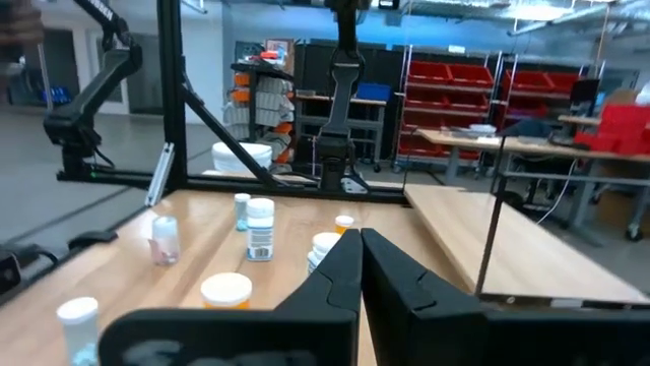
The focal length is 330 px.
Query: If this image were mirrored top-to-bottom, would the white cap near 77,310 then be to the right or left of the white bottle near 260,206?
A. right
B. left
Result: B.
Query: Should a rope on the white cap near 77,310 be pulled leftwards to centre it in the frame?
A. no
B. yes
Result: A.
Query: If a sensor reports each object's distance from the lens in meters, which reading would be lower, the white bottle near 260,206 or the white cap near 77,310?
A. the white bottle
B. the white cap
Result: B.
